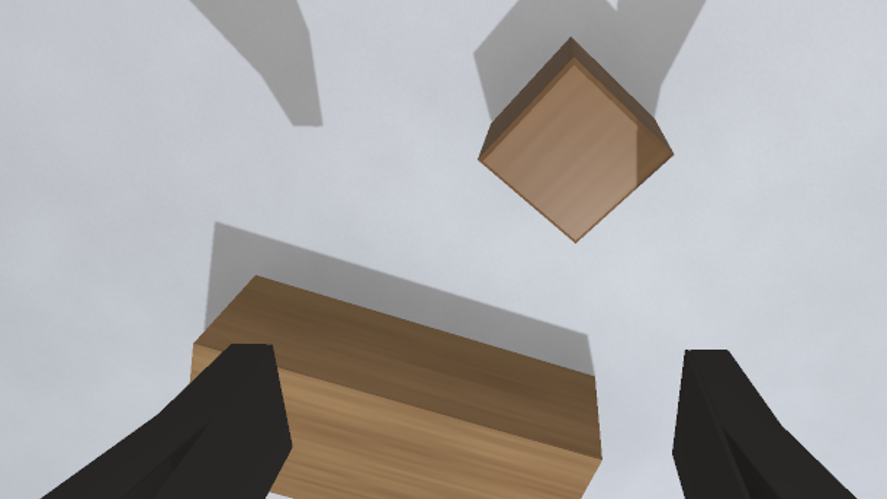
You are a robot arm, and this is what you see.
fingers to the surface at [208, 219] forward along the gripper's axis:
3 inches.
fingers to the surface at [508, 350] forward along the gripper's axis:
3 inches.
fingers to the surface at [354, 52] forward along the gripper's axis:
3 inches.
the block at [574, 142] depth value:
5 inches.
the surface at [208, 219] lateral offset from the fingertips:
Left by 3 inches.
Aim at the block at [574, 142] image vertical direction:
Up.
